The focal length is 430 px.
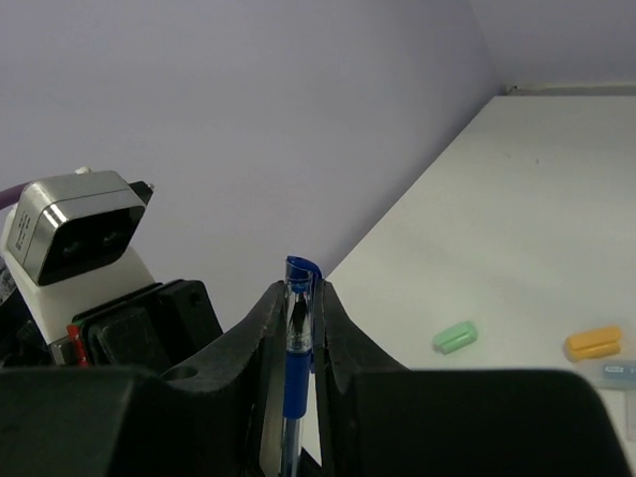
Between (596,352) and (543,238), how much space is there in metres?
0.158

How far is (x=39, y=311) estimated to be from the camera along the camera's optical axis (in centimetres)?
17.4

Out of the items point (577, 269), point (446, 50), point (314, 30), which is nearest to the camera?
point (577, 269)

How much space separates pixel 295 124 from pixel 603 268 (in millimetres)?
429

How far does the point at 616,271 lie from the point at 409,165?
1.260ft

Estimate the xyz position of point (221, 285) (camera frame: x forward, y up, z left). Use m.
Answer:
(0.654, -0.073, 0.149)

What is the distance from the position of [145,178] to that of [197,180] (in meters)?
0.069

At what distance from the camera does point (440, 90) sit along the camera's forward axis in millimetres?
717

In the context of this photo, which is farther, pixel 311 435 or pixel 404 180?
pixel 404 180

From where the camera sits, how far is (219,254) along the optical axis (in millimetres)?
637

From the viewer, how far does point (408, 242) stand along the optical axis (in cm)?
62.6

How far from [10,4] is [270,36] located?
29.3cm

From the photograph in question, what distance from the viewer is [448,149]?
71.9 cm

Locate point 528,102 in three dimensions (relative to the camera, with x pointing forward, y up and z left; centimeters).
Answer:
(67.4, 21.8, -33.7)

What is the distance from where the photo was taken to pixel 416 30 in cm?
66.5

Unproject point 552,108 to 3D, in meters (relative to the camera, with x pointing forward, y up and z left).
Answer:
(0.629, 0.194, -0.352)

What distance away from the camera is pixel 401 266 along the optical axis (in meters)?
0.602

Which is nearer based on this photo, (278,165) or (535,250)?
(535,250)

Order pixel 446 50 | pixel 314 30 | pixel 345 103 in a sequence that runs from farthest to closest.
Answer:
pixel 446 50, pixel 345 103, pixel 314 30

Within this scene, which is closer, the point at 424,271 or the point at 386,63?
the point at 424,271

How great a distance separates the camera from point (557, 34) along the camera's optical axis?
631 millimetres

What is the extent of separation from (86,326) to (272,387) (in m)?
0.113

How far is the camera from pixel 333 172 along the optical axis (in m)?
0.677
